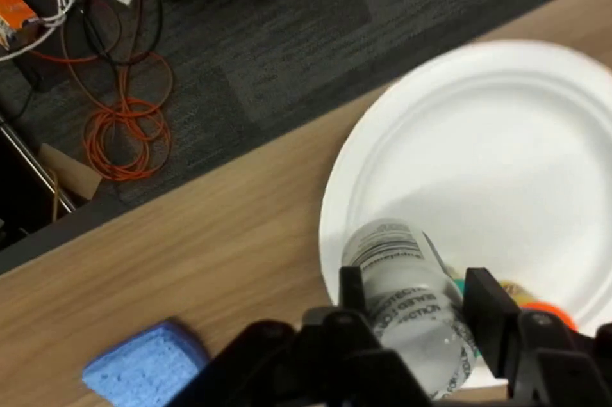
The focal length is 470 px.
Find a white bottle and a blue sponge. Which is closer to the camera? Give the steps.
White bottle: at (412, 292), depth ≈ 15.8 cm
Blue sponge: at (138, 375), depth ≈ 30.7 cm
Depths: 15.8 < 30.7
Closer to the camera: white bottle
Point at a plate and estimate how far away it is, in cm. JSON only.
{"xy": [503, 151], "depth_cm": 29.4}
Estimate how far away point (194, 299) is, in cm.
31.8
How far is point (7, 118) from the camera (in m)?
1.291
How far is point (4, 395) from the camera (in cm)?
33.3
